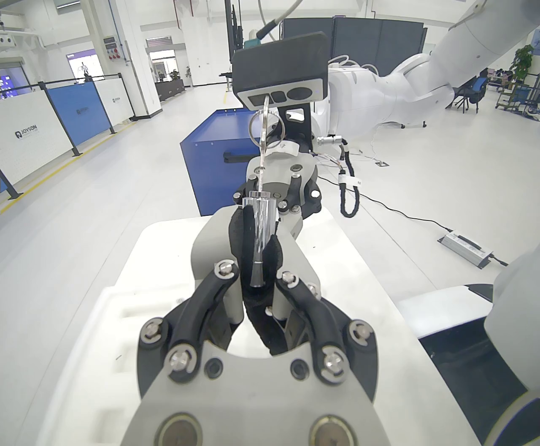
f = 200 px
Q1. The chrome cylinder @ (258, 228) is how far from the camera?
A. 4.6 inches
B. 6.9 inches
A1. A.

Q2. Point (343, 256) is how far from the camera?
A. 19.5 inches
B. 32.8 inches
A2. A.

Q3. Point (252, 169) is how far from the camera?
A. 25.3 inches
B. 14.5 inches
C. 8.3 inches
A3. C.

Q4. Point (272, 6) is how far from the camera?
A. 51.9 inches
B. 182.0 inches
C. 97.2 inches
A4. B.

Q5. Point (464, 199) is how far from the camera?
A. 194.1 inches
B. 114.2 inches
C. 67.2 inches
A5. C.

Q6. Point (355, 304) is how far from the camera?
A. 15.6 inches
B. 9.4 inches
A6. A.

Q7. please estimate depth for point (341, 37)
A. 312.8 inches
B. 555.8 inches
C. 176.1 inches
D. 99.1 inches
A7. D.

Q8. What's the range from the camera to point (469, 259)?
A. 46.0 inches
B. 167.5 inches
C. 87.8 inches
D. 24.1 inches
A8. A.

